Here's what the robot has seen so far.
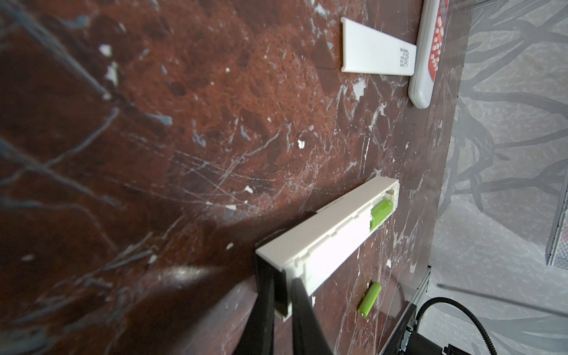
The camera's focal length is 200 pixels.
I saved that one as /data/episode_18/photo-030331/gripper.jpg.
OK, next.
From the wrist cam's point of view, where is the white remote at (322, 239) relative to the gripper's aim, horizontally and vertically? Right: 2.2 cm, up: 1.1 cm
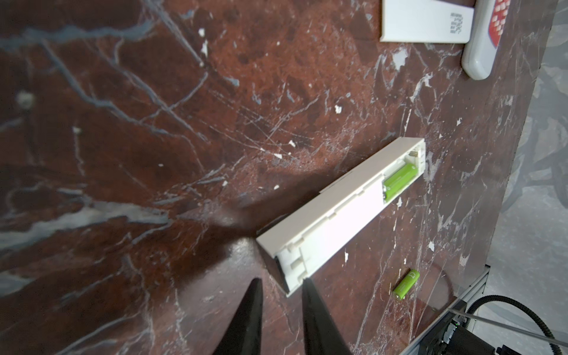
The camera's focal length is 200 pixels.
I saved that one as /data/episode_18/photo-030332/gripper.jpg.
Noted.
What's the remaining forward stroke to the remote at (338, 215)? Approximately 3.2 cm
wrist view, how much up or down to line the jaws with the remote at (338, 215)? Up: 1.7 cm
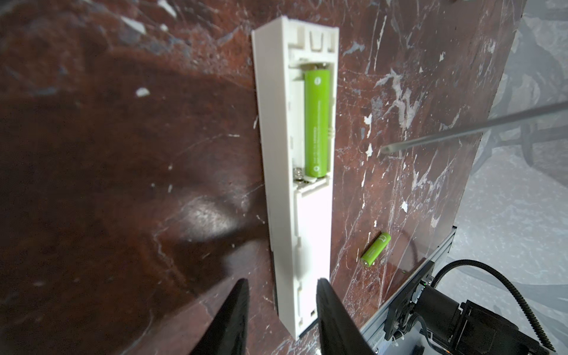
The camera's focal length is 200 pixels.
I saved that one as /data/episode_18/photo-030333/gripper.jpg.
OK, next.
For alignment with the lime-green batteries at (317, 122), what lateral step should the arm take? Right: 1.7 cm
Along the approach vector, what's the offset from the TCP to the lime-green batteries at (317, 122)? Approximately 2.8 cm
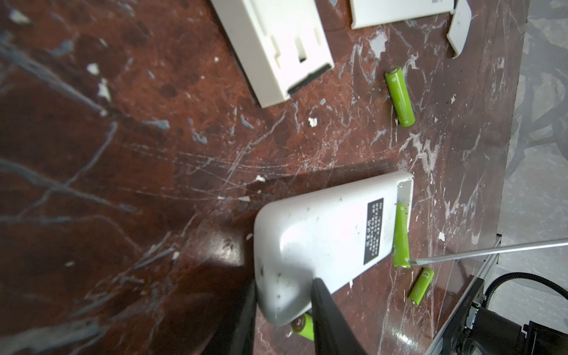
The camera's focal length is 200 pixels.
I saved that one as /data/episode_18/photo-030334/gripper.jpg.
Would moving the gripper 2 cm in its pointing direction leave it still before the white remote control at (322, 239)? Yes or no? No
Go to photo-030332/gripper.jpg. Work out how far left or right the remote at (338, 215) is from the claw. Right: 3.3 cm
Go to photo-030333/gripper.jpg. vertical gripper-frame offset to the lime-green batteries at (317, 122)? Up: 6.8 cm
